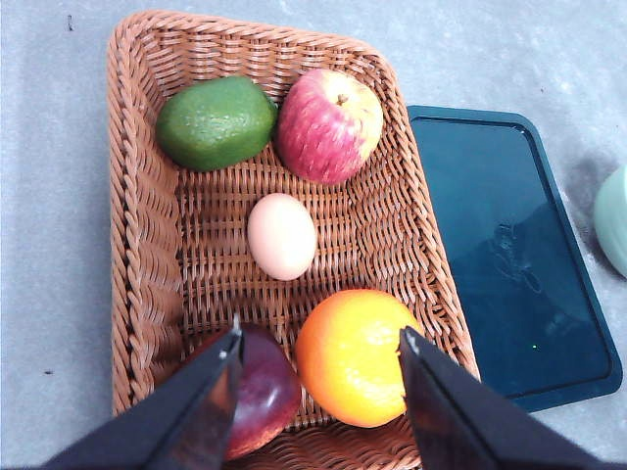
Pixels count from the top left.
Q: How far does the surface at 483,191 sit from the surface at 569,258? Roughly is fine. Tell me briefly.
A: 102 mm or so.
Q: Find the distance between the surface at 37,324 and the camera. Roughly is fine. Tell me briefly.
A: That's 258 mm.
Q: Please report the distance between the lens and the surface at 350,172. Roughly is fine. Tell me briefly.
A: I'd estimate 313 mm.
